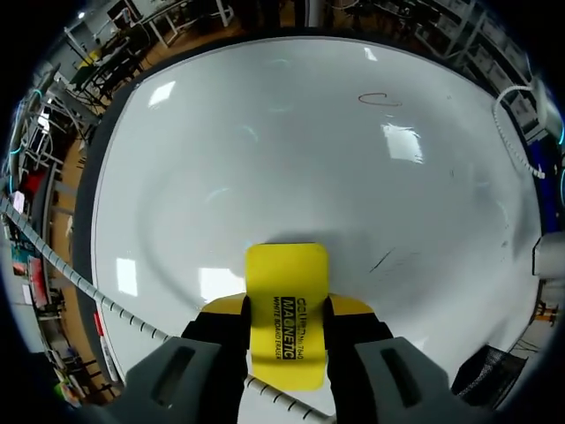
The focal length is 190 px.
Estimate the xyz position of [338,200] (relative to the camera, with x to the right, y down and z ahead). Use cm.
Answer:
(3.8, -1.2, 13.5)

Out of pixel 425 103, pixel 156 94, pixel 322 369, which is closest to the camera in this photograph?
pixel 322 369

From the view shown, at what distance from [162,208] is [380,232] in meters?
0.188

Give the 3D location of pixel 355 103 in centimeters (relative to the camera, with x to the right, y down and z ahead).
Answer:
(6.7, -11.1, 15.1)

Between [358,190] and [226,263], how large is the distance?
0.379 ft

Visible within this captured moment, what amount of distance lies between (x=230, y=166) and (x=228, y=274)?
0.283 ft

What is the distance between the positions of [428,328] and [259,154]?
219mm

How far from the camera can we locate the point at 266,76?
165 mm

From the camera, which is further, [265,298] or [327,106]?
[327,106]

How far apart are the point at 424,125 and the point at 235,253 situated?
0.225 m

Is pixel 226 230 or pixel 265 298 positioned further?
pixel 226 230

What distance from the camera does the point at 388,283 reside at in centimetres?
12.1

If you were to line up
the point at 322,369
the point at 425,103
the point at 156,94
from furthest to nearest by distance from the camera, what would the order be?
the point at 156,94
the point at 425,103
the point at 322,369

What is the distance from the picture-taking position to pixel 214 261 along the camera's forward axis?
5.24 inches

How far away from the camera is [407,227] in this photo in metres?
0.128

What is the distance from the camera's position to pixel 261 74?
166 millimetres

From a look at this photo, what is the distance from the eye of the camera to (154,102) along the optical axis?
177mm

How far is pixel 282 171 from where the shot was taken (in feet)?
0.466

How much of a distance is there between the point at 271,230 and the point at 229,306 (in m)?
0.065

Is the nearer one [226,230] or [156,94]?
[226,230]

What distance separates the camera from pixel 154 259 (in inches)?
5.37

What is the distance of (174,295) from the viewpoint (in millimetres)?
130

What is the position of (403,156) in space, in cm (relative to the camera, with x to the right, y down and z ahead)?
(10.5, -5.4, 13.8)
